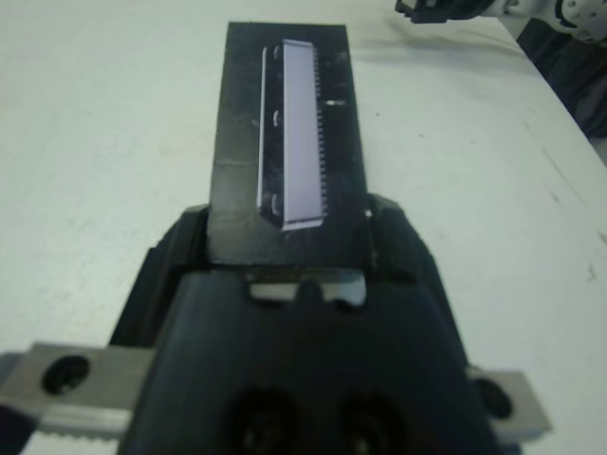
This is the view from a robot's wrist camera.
How much is the width of the lid near column 287, row 142?
approximately 5.4 centimetres
What's the z-distance of the lid near column 287, row 142 from the camera?
approximately 10.5 centimetres
